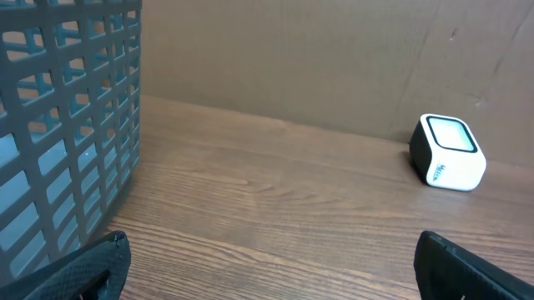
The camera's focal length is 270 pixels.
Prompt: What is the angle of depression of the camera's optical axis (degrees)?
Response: 30 deg

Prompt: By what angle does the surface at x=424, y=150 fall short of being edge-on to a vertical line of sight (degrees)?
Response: 8 deg

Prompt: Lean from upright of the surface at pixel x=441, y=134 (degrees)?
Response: 72 deg

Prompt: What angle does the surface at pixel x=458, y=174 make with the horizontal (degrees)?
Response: 87 deg

